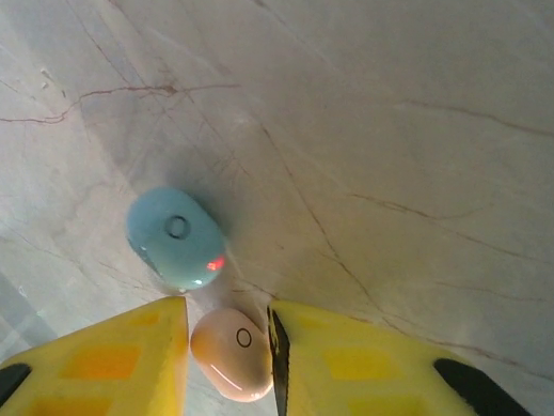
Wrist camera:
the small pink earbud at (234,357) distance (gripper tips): 8 millimetres
